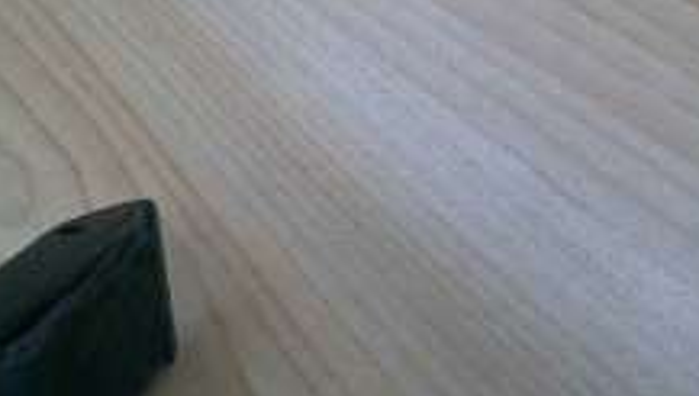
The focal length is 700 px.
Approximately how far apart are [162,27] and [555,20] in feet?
0.22

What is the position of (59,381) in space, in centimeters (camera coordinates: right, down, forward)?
(-2.5, 1.6, 6.5)

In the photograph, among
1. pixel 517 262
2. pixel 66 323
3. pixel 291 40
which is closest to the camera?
pixel 66 323

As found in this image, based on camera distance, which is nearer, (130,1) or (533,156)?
(533,156)

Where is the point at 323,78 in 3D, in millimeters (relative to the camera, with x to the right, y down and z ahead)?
(-4, -20, 117)

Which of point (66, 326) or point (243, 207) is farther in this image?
point (243, 207)

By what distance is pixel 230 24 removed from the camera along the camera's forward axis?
123mm

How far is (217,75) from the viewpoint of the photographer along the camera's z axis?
0.12 meters

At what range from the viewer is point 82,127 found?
11.7 centimetres

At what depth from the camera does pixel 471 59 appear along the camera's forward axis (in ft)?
0.38

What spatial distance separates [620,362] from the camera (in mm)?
91

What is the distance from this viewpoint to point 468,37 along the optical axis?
0.383ft

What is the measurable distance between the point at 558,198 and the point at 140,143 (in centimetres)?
6.6

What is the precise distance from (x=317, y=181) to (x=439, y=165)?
0.062ft

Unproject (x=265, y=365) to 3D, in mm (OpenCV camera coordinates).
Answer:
(-11, 22, 98)

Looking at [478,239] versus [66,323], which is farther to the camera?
[478,239]

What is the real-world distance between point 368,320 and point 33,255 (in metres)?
0.04

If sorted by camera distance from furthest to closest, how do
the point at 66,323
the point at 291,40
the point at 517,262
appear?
the point at 291,40 > the point at 517,262 > the point at 66,323

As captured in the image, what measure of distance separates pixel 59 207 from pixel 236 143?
0.03 m

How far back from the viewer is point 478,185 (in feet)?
0.34

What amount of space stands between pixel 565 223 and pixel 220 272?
0.166 feet

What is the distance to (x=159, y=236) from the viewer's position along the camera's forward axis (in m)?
0.08

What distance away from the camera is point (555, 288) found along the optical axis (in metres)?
0.10
